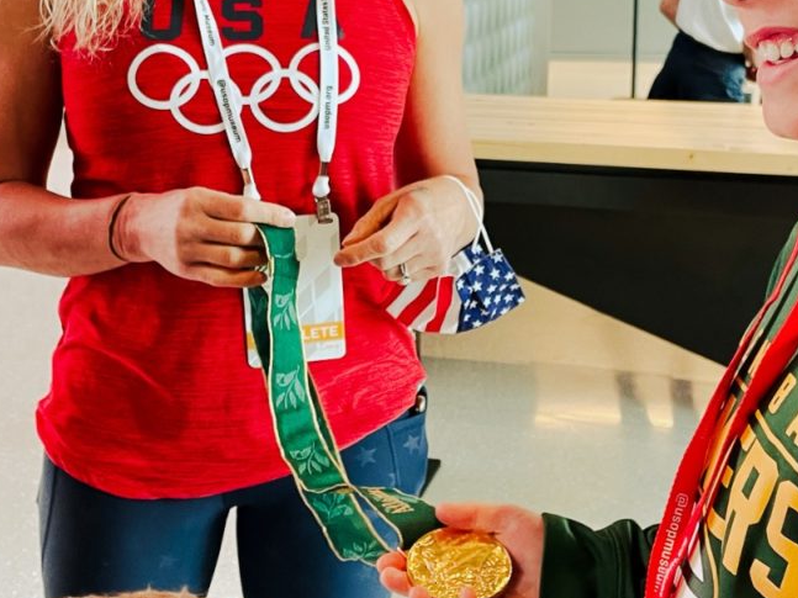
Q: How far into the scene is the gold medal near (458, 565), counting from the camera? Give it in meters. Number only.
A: 1.34
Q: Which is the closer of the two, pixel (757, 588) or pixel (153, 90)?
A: pixel (757, 588)
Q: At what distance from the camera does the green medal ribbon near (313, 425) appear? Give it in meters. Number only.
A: 1.43
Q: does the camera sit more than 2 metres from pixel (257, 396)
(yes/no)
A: No
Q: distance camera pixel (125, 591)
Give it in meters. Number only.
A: 1.46
